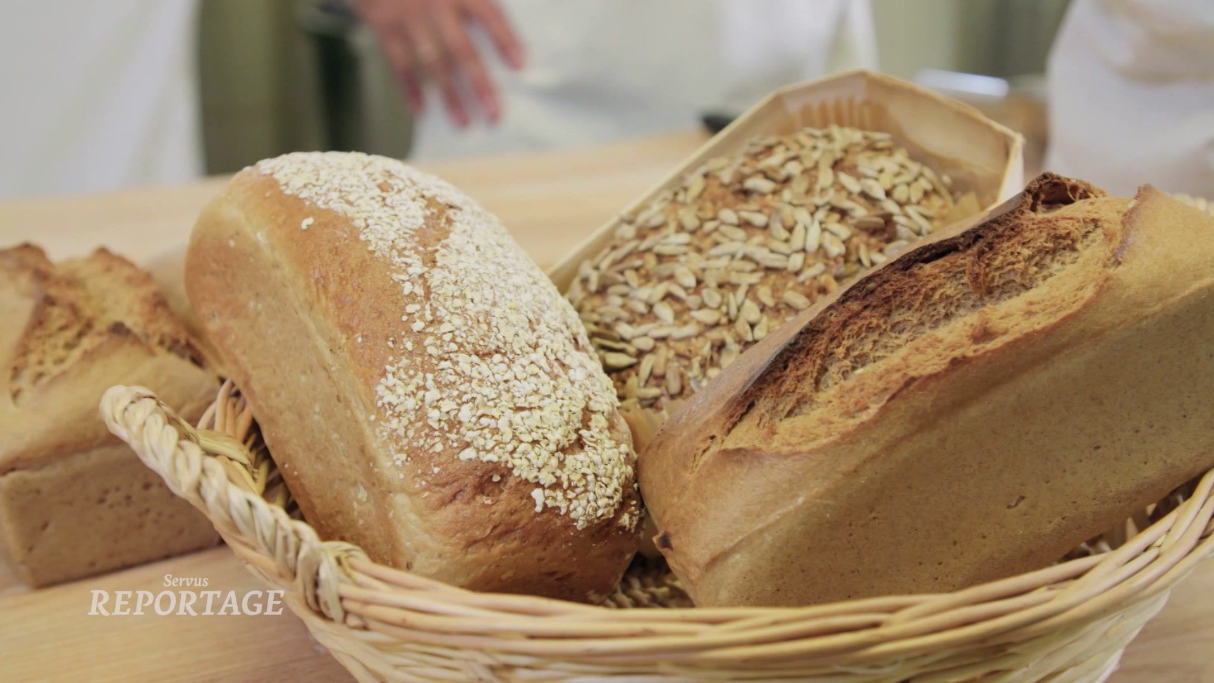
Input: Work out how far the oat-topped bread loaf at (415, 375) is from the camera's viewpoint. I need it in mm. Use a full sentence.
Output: From where the picture was taken, the oat-topped bread loaf at (415, 375) is about 530 mm away.
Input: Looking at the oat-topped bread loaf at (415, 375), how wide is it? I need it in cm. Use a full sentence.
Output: To fit around the oat-topped bread loaf at (415, 375), the fingers should spread 12.6 cm.
